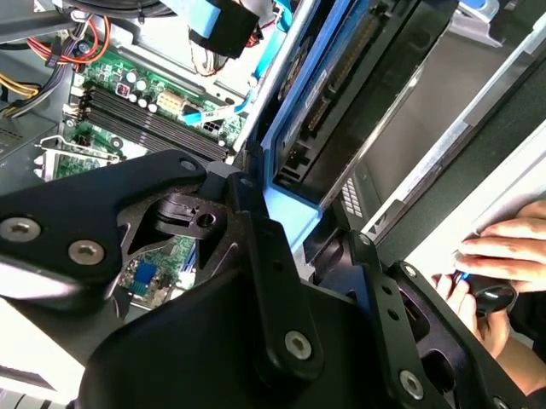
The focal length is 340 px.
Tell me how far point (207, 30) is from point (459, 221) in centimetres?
37.0

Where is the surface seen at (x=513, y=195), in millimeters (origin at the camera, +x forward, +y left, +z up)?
(350, -253, 8)

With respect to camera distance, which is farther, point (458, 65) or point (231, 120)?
point (231, 120)

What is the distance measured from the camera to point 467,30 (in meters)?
0.15

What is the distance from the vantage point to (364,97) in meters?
0.11

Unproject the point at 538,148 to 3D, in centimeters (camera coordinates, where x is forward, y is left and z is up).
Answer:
(32.0, -25.6, 5.2)

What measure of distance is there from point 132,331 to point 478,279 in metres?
0.40

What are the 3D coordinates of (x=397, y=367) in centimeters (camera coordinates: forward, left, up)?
(6.9, -2.6, -3.4)

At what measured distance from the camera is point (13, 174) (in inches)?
11.20

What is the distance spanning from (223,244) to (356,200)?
0.482 ft

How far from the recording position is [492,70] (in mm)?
135

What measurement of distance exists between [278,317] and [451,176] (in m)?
0.12

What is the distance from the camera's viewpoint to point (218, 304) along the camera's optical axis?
7.2cm

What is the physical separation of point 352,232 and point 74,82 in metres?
0.28

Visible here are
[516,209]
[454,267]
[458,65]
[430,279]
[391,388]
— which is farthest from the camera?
[430,279]

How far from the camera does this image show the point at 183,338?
0.06m

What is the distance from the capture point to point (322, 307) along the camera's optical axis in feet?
0.28

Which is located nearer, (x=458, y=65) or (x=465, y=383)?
(x=465, y=383)

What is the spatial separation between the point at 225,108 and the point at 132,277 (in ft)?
0.86

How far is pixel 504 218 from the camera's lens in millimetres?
367

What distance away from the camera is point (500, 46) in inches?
5.30

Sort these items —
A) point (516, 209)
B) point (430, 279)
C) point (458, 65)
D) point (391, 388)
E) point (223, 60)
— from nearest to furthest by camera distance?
point (391, 388), point (458, 65), point (223, 60), point (516, 209), point (430, 279)
